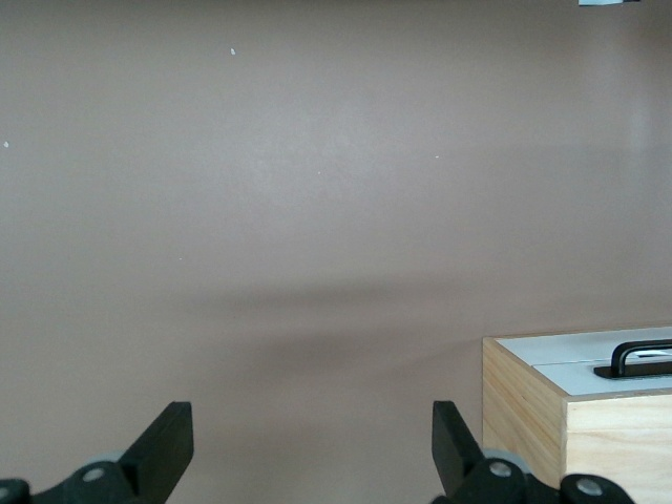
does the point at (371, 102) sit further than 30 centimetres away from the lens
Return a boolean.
True
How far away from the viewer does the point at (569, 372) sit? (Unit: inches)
18.0 inches
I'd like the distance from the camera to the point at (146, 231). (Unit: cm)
54.6 centimetres
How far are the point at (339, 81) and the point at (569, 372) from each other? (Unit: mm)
454 millimetres
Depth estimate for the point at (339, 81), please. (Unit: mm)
538 millimetres
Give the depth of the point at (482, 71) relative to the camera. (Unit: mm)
547 millimetres
